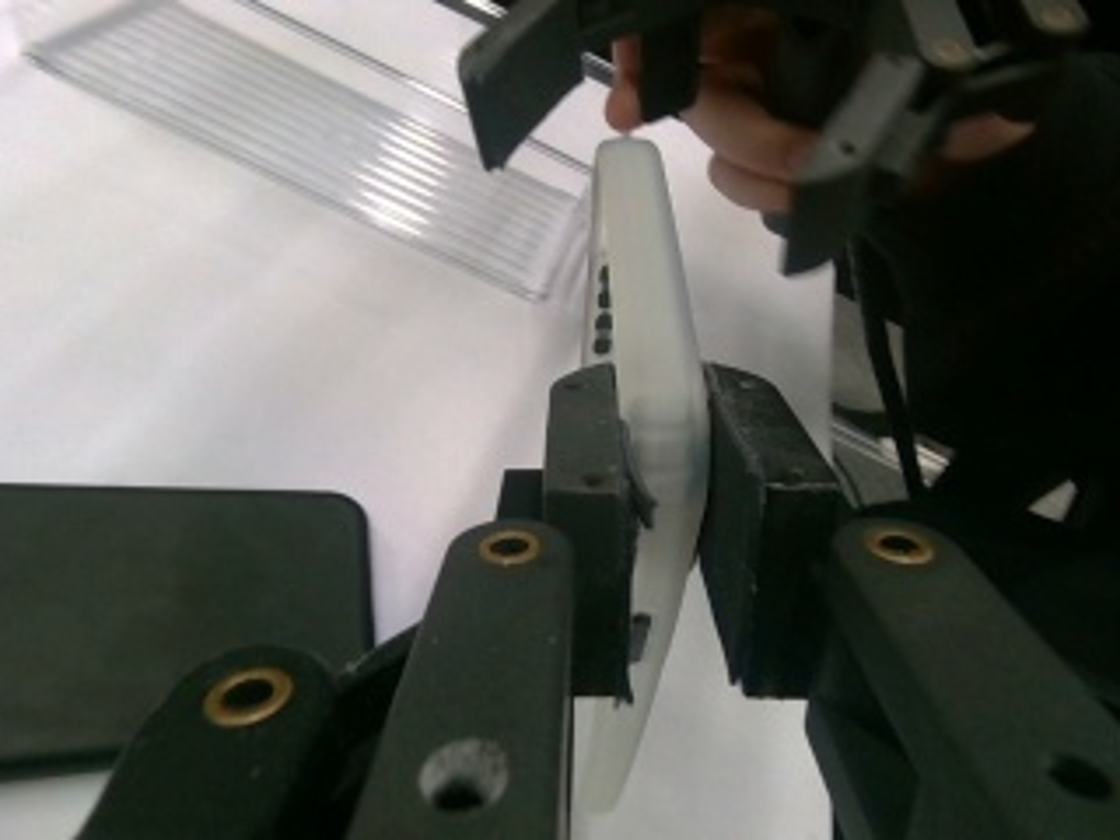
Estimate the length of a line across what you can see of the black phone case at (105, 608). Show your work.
True size: about 7.5 cm
Opposite edges: (105, 488), (105, 764)
Size in the image = 764 - 488 = 276 px
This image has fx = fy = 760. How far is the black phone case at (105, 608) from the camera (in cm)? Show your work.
Distance from the camera = focal length * true size / size in the image = 760 * 7.5 / 276 = 20.7 cm
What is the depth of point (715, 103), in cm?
21.6
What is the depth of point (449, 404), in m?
0.29
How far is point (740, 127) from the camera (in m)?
0.21
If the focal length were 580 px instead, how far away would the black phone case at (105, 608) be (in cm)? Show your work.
Distance from the camera = focal length * true size / size in the image = 580 * 7.5 / 276 = 15.8 cm
